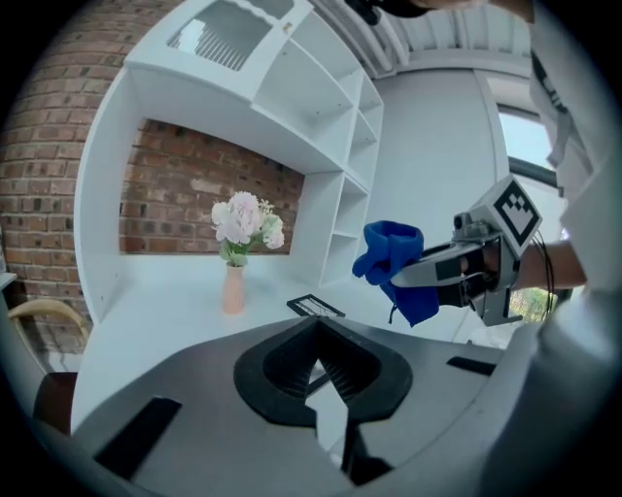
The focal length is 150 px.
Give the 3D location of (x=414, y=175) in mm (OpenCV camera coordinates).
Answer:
(710, -500, 845)

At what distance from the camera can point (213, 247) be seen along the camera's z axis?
53.5 cm

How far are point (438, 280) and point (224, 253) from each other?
355 millimetres

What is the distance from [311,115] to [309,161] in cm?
32.8

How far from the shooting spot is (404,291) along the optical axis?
0.144 meters

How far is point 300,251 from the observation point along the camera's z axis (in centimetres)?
68.2

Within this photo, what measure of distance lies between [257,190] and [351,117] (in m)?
0.516

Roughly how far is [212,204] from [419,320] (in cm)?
67.0

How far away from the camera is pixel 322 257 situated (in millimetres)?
596

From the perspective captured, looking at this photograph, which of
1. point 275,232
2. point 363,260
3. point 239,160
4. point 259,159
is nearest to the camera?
point 363,260

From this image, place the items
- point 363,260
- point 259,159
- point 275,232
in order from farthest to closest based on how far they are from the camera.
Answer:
point 259,159 > point 275,232 > point 363,260

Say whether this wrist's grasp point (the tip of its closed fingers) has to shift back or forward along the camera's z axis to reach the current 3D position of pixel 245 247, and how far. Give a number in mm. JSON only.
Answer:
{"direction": "forward", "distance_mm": 158}

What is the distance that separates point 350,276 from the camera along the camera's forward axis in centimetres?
81.8

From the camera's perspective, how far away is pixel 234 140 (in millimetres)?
401

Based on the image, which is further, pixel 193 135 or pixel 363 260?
pixel 193 135

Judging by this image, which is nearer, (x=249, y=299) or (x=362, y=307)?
(x=249, y=299)

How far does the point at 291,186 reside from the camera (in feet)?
2.408

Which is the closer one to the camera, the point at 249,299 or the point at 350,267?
the point at 249,299

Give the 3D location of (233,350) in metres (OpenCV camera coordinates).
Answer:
(-0.037, 0.048, 0.055)

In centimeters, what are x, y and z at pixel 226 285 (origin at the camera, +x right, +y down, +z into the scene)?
(-20.5, 9.4, 31.5)

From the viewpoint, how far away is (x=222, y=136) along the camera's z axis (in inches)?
14.68

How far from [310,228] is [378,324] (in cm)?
45.7

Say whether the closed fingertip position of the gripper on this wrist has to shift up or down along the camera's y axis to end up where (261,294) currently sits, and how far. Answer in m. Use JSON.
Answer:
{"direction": "down", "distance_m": 0.108}

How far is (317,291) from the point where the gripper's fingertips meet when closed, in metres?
0.482

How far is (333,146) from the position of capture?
54.1 cm

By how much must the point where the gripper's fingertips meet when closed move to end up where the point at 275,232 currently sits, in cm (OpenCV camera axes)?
(-7.7, -8.0, 15.7)

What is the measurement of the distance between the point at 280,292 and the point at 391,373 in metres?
0.497
